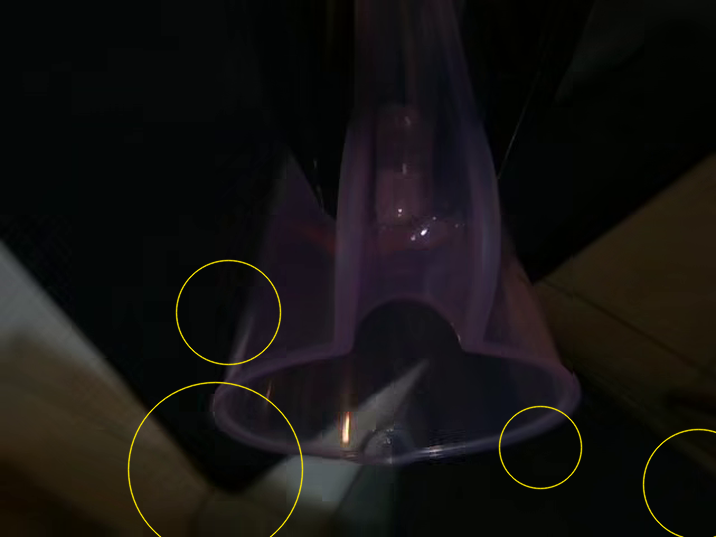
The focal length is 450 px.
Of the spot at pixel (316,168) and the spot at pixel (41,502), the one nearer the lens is the spot at pixel (316,168).
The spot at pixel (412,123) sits 3.2in from the camera.
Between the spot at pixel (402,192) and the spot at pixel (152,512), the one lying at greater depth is the spot at pixel (152,512).
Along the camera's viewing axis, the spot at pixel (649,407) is 34.1in out.
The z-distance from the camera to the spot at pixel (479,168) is 2.9in.
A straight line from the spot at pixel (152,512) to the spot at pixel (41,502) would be 7.8in long.
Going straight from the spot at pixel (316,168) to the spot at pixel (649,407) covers 40.2in.
